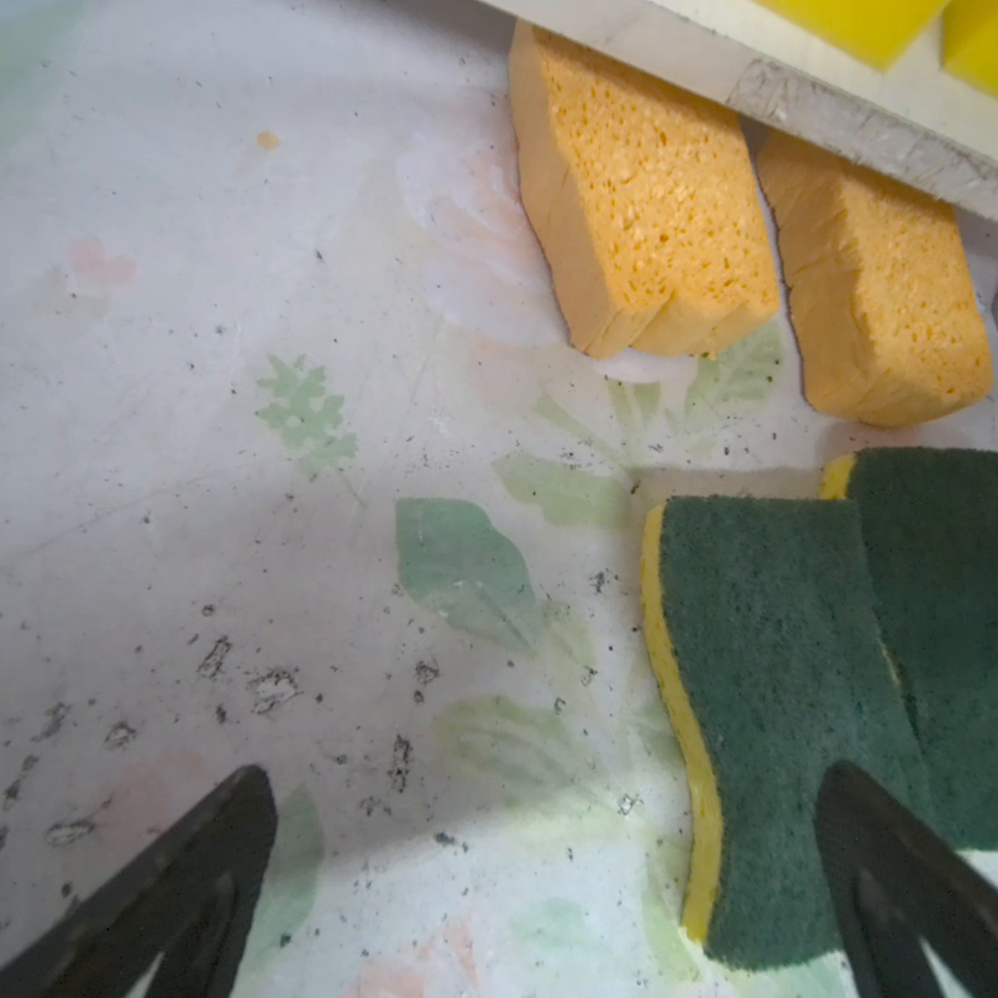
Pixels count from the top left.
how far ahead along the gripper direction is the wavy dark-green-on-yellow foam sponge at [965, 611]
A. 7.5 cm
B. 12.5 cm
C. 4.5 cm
A
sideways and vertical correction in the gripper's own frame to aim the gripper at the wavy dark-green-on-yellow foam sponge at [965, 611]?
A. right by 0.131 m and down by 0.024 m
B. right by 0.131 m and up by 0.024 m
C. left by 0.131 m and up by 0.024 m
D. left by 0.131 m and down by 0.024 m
A
